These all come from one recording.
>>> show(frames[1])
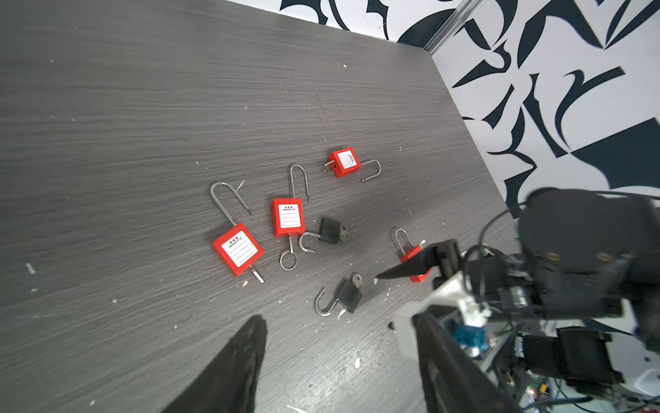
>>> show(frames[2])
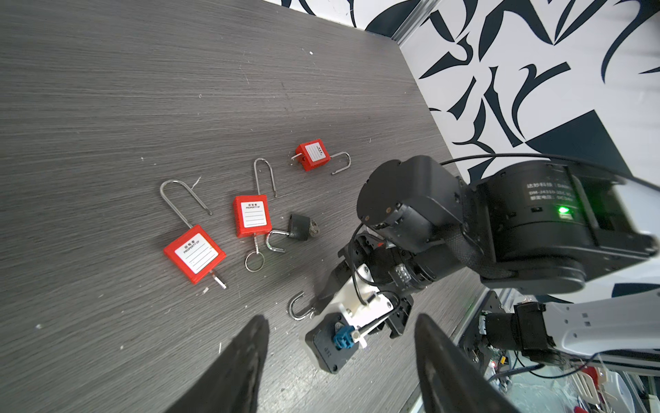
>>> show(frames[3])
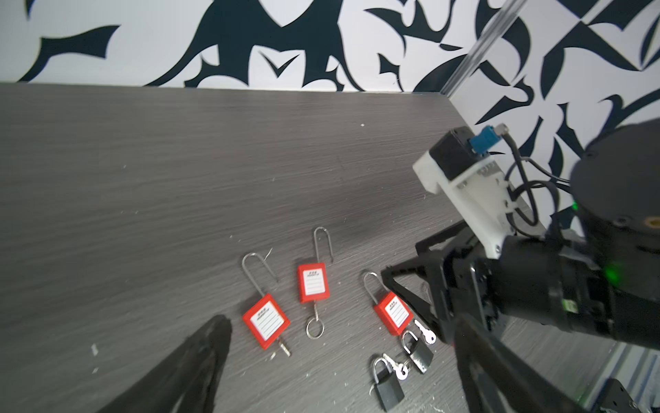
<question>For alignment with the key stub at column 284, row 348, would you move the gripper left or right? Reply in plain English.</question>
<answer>Left, that's it.</answer>
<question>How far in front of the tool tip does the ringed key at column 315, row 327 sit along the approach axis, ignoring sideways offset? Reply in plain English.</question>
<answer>Around 144 mm to go.</answer>
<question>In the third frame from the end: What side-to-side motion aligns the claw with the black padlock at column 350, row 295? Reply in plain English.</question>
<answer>Looks like 19 mm right.</answer>
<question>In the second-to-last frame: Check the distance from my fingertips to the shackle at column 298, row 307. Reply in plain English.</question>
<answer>Distance is 230 mm.</answer>
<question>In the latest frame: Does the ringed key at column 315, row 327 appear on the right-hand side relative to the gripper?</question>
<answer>No</answer>
